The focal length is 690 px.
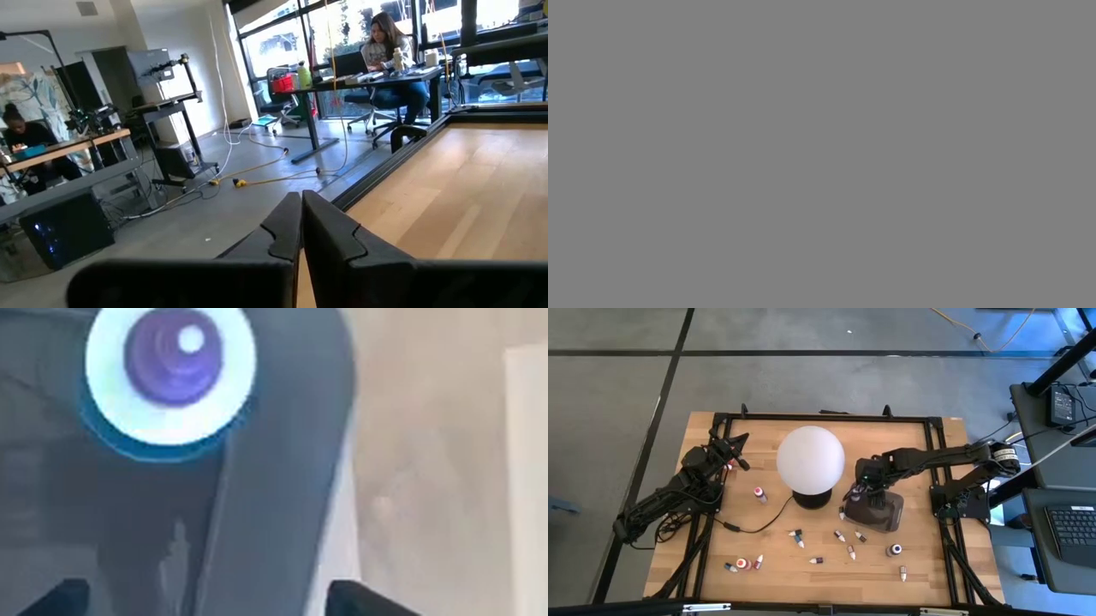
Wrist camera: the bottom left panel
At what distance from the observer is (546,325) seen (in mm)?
226

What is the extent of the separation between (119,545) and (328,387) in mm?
78

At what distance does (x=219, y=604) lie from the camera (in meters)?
0.213

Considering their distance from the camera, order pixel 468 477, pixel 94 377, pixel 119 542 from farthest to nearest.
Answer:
pixel 468 477 > pixel 119 542 > pixel 94 377

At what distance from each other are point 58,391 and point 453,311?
118 mm

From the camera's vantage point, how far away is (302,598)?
21.9 cm

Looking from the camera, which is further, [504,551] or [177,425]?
[504,551]

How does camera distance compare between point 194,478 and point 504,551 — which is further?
point 504,551

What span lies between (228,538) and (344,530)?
36 mm

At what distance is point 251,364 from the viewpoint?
110 millimetres

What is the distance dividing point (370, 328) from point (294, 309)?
0.076 ft

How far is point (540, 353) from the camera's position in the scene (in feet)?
0.743

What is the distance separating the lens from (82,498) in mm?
202

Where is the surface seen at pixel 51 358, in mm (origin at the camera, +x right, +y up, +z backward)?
(-64, 31, -197)

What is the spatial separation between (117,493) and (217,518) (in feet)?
0.102

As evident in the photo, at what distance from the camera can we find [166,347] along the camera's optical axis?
101 millimetres

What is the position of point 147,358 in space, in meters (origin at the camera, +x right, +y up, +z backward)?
(-0.019, 0.015, -0.101)

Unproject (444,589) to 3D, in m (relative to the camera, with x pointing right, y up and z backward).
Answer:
(0.051, -0.040, -0.227)

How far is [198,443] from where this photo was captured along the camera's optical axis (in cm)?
11.1

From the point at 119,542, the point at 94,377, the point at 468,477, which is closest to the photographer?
the point at 94,377

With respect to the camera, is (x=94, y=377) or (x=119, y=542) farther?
(x=119, y=542)

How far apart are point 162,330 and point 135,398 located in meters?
0.011

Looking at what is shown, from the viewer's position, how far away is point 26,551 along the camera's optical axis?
19.9 cm
